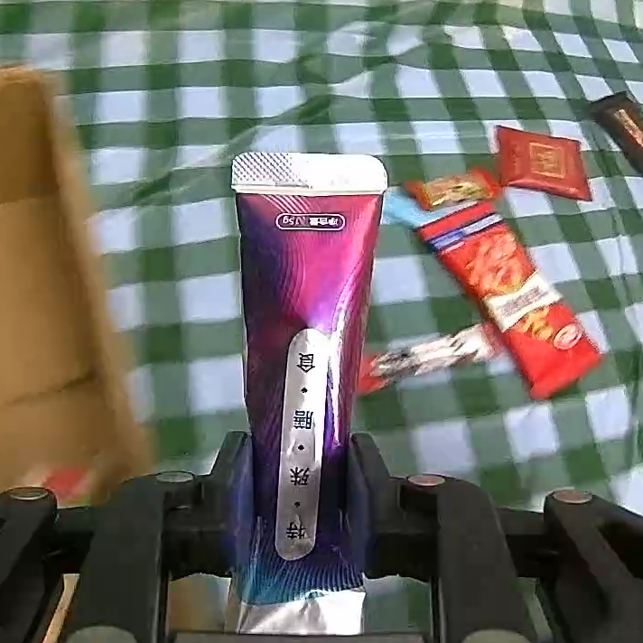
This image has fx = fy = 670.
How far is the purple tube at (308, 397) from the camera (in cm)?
16.3
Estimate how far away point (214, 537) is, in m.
0.093
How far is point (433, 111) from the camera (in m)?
0.507
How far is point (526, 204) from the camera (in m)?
0.478
